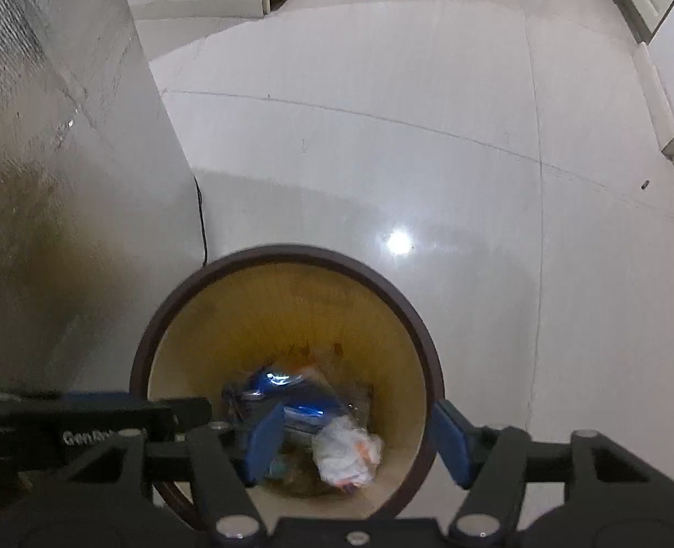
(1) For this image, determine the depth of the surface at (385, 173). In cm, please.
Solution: Around 68.2 cm.
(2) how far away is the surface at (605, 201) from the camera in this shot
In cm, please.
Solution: Somewhere near 67.7 cm.
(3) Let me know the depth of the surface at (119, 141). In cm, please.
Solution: Around 36.3 cm.
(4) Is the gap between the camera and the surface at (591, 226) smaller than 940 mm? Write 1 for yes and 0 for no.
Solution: 1
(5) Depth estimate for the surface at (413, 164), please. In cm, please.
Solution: It's about 69.1 cm away.
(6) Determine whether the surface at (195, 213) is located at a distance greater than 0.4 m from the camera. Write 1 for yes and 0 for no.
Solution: 1
